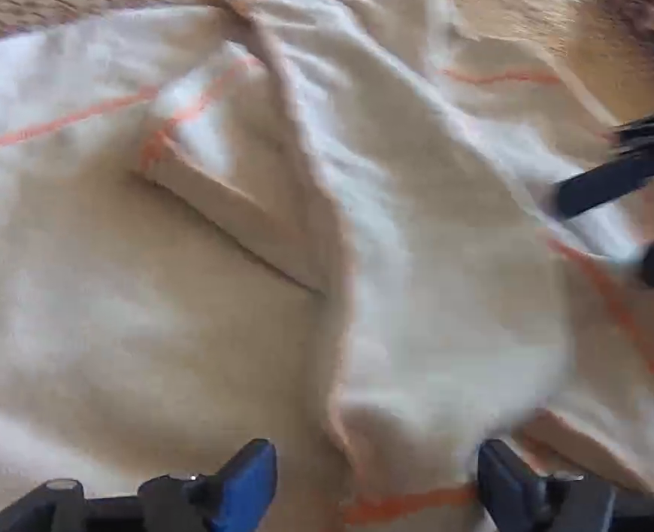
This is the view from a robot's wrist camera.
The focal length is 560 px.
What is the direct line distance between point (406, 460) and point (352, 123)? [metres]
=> Best guess: 0.157 m.
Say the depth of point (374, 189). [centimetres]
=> 22.7 cm or so.
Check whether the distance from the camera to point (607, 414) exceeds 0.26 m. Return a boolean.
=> false
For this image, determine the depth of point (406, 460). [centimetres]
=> 14.5 cm.
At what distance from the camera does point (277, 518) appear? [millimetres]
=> It's roughly 154 mm from the lens.
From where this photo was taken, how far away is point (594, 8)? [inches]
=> About 24.6 in from the camera.
